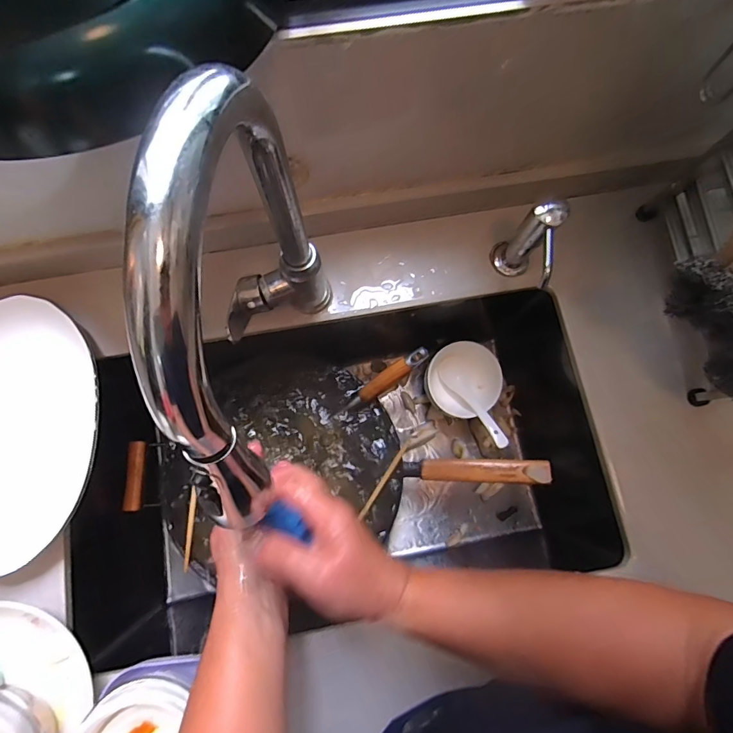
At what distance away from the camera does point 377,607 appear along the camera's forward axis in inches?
12.41

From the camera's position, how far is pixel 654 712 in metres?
0.27

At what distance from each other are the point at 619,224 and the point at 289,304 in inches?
17.78

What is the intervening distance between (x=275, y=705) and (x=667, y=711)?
0.875ft

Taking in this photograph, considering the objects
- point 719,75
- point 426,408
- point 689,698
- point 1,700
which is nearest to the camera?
point 689,698

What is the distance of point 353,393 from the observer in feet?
2.05

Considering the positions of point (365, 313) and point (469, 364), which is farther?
point (469, 364)

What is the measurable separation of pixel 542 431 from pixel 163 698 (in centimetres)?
65.2

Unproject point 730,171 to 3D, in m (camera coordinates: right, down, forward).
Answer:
(0.376, -0.201, 0.434)

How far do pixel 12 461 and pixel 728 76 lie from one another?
0.80 m

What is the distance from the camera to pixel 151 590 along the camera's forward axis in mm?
695

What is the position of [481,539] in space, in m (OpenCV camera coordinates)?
(0.187, 0.282, 0.684)

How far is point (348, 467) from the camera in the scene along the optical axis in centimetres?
61.2

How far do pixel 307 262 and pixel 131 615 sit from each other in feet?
2.07

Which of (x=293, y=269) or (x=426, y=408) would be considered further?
(x=426, y=408)

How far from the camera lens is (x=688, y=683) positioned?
10.33 inches

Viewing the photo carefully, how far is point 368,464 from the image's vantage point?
61.2 cm

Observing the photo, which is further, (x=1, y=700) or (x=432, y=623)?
(x=1, y=700)

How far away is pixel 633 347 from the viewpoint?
1.839ft

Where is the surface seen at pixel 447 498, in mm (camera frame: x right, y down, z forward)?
(133, 218, 693)

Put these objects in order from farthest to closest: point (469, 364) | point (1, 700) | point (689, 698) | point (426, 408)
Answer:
point (426, 408), point (469, 364), point (1, 700), point (689, 698)

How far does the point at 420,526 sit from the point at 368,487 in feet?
0.47

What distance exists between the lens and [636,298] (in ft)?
1.80
